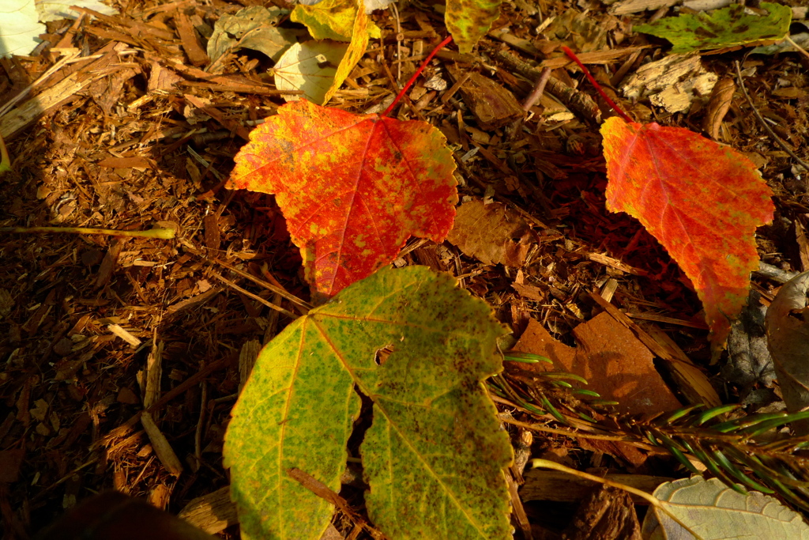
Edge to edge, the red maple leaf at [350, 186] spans 2.7 in.
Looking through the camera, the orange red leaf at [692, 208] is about 6.9 in away.
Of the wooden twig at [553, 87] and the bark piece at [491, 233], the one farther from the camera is the wooden twig.
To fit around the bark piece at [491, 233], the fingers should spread 0.8 in.
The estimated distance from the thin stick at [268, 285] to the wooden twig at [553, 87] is 5.1 in.
